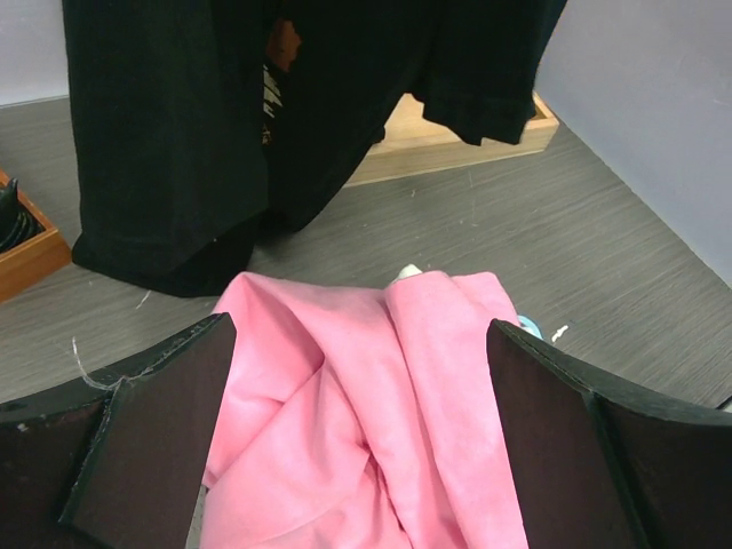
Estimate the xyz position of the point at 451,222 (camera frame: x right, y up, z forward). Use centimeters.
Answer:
(10.8, 6.9, 57.1)

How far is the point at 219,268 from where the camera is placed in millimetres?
440

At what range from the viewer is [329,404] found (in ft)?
0.876

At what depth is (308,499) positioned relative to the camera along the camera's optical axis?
0.255m

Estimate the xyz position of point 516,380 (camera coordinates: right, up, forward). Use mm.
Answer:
(41, -28, 122)

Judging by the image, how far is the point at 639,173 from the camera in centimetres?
71.3

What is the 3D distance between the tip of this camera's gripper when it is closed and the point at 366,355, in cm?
12.1

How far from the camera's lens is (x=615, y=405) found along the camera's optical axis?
0.077 m

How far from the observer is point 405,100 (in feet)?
2.233

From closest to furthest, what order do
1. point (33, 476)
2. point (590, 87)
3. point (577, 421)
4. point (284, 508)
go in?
1. point (33, 476)
2. point (577, 421)
3. point (284, 508)
4. point (590, 87)

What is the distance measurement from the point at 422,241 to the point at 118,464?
1.594 feet

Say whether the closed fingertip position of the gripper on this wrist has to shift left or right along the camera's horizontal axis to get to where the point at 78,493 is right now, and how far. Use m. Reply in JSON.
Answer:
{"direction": "left", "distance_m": 0.043}

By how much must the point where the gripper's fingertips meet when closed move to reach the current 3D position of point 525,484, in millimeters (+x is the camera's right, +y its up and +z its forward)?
(43, -36, -35)

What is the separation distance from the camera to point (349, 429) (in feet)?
0.872

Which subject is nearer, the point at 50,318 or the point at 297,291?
the point at 297,291

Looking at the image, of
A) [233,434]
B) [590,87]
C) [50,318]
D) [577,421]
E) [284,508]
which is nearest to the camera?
[577,421]

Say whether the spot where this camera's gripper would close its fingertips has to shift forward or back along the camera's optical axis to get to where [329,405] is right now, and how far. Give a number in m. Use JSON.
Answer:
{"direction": "forward", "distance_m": 0.117}

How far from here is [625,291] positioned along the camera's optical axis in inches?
22.09

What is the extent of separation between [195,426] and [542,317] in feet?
1.550

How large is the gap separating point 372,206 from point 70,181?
13.74 inches

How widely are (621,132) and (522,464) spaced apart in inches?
29.86

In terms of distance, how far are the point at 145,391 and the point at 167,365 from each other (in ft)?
0.033

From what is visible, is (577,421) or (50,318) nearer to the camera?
(577,421)

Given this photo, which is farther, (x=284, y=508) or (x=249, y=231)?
(x=249, y=231)

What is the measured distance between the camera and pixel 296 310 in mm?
269

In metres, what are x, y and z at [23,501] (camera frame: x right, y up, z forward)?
(-0.047, -0.031, 0.061)

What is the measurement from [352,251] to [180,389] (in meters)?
0.420
